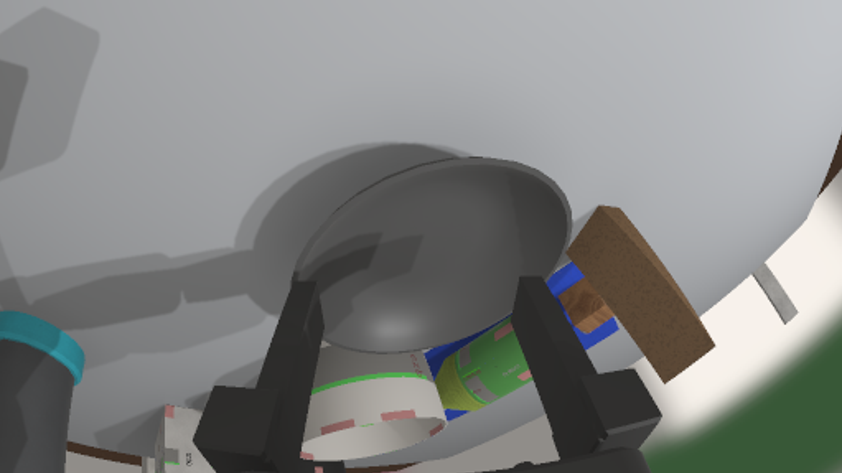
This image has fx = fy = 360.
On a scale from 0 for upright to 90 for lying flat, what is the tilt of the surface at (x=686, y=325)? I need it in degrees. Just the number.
12

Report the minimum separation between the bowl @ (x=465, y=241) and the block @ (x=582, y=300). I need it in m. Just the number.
0.093

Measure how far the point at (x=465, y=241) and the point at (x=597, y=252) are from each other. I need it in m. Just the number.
0.100

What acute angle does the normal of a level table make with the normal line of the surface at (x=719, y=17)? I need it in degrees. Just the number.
0

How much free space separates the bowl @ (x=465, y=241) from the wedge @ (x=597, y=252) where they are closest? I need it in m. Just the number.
0.050

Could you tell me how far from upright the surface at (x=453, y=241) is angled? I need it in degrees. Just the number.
90

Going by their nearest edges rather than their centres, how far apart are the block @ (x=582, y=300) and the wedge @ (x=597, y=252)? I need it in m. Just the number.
0.038

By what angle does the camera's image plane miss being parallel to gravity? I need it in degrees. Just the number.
41

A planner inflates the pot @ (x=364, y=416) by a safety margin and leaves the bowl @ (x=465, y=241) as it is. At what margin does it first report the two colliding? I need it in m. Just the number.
0.012

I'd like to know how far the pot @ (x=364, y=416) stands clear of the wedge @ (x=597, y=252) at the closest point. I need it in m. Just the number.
0.132

